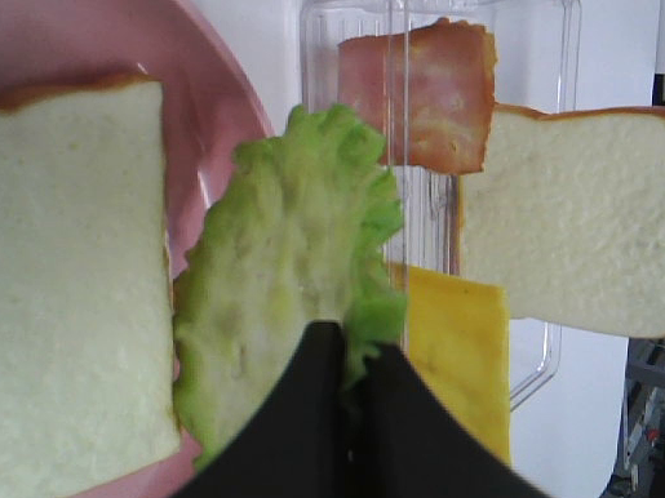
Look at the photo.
Q1. Can the camera see the bread right now?
A1. yes

